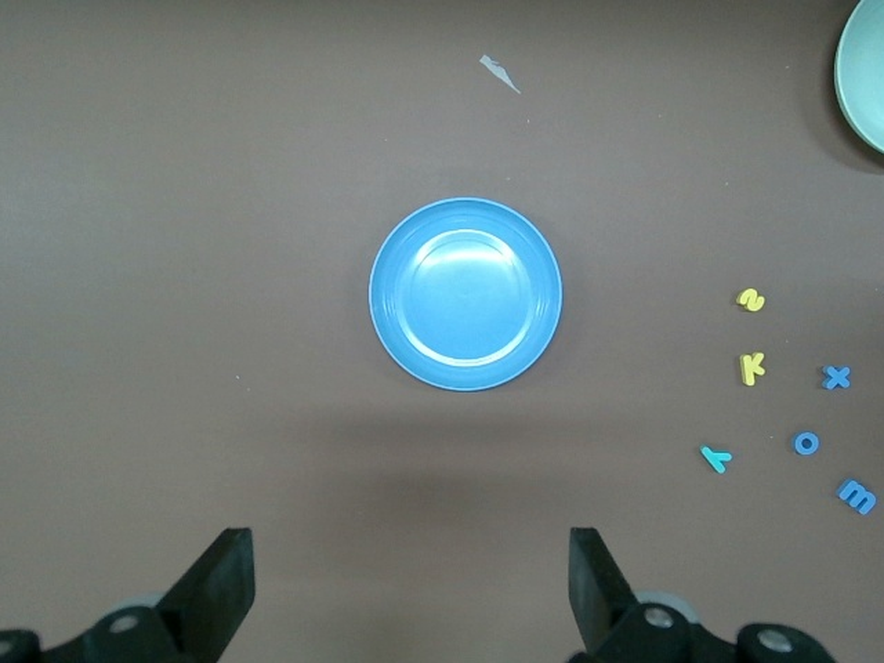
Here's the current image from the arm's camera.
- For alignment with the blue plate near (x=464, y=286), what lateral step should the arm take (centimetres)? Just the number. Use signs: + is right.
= +2.9
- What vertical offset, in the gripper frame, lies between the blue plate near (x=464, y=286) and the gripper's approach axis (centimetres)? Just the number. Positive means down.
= -8.0
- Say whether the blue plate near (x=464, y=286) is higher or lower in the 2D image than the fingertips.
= higher
